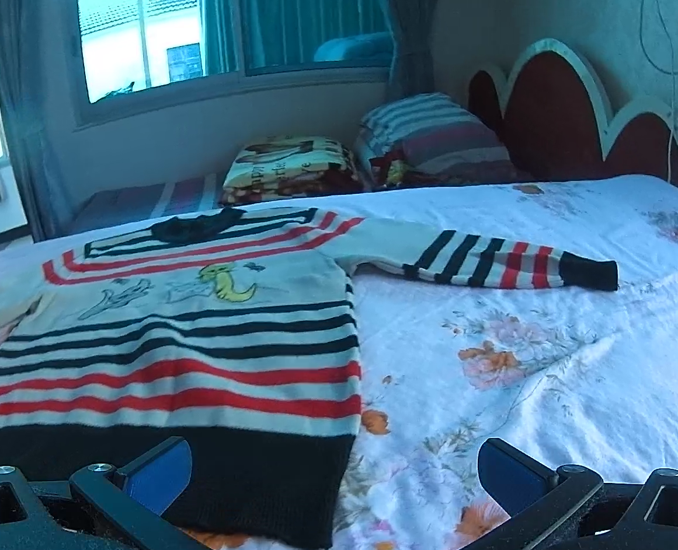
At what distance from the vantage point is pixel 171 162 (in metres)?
1.939

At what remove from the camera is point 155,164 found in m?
1.922

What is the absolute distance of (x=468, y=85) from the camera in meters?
2.036

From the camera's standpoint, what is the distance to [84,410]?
321mm

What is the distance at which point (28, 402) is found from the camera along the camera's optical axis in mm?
325

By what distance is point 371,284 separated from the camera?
494mm

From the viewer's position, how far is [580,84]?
125.3 cm

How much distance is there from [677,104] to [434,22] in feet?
4.356

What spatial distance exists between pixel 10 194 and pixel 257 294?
3.735 metres

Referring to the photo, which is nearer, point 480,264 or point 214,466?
point 214,466

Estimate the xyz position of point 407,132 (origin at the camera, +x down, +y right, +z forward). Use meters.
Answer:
(-0.558, 0.259, 1.600)

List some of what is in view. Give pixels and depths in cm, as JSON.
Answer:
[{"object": "folded printed blanket", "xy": [291, 164], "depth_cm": 151.3}, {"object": "white floral sheet", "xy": [541, 342], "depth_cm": 38.7}, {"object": "striped pillow", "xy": [430, 131], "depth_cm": 155.2}, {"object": "headboard", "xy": [570, 108], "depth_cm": 134.2}]

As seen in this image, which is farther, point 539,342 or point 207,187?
point 207,187

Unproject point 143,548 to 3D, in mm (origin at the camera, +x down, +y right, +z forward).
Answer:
(44, -33, 56)

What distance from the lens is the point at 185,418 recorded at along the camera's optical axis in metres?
0.316

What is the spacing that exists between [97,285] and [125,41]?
1.907 meters

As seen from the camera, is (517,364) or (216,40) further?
(216,40)

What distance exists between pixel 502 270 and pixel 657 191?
0.566 meters
